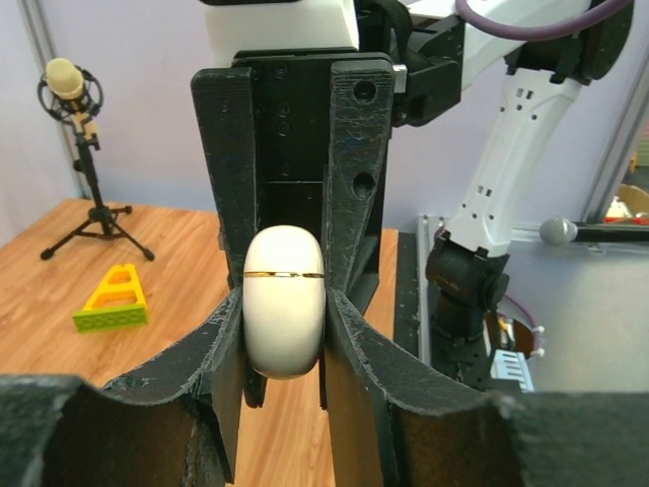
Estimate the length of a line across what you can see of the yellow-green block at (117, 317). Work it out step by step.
Real span ≈ 9.7 cm
Edge pixels: (74, 322), (146, 314)
Apparent span = √((146 - 74)² + (322 - 314)²) = 72 px
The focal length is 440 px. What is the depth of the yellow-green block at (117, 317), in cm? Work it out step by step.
Distance = focal length · real span / apparent span = 440 · 9.7 / 72 = 59.3 cm
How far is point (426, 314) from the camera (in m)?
0.628
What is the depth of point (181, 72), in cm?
80.0
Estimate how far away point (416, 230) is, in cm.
83.6
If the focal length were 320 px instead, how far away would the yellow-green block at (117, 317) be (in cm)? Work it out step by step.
Distance = focal length · real span / apparent span = 320 · 9.7 / 72 = 43.1 cm
